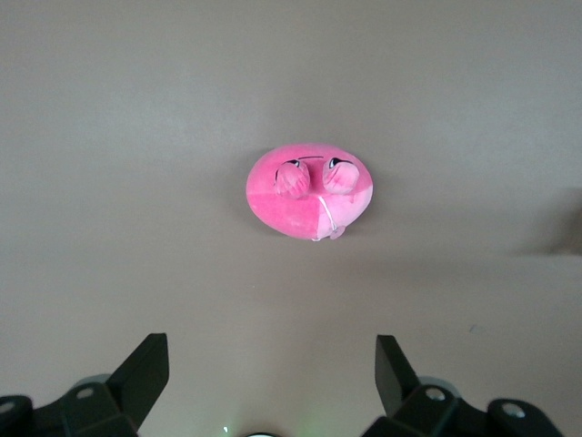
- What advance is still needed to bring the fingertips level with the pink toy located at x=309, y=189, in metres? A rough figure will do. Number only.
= 0.32
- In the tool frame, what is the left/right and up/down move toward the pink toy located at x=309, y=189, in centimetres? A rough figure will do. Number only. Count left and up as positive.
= (-3, 8)
